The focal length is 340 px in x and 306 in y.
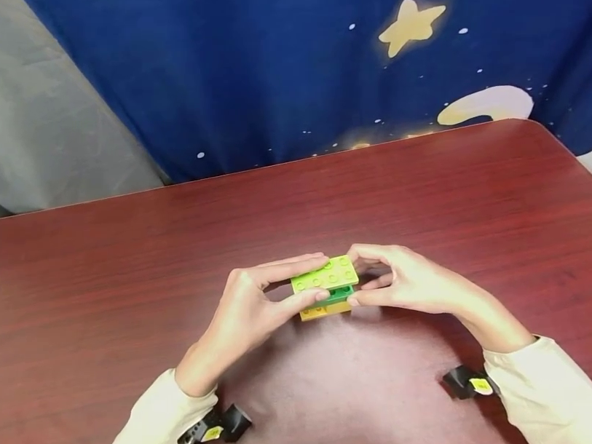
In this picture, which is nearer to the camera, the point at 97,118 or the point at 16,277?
the point at 97,118

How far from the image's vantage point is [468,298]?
0.33 meters

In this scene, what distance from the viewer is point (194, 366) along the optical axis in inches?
11.57

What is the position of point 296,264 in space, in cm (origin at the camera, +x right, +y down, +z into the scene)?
(-0.1, 4.4, 33.1)

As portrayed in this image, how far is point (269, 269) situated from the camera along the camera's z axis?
31.8 cm

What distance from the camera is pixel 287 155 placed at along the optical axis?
574mm

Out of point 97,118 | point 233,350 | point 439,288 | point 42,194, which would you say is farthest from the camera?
point 42,194

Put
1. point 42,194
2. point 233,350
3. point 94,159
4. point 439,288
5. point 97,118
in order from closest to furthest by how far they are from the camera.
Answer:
point 233,350 < point 439,288 < point 97,118 < point 94,159 < point 42,194

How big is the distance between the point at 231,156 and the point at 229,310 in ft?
1.03

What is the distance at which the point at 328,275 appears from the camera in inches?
13.36

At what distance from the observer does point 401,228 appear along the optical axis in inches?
19.31

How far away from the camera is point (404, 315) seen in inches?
17.05

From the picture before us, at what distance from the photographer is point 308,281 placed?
339 millimetres

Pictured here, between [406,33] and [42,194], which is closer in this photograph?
[406,33]

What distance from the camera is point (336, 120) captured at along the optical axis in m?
0.52

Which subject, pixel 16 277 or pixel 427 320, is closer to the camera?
pixel 427 320

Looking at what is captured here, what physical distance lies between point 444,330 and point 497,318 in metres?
0.11

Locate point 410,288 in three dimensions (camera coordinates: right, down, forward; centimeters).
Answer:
(11.0, 7.1, 34.7)

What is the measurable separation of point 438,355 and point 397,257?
0.14 metres

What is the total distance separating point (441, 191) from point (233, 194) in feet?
1.03

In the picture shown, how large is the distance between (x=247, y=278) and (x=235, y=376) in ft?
0.55

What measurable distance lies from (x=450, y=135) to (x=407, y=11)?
0.26 m

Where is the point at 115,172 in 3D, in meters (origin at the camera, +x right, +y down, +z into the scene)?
(-0.275, -0.084, 0.498)
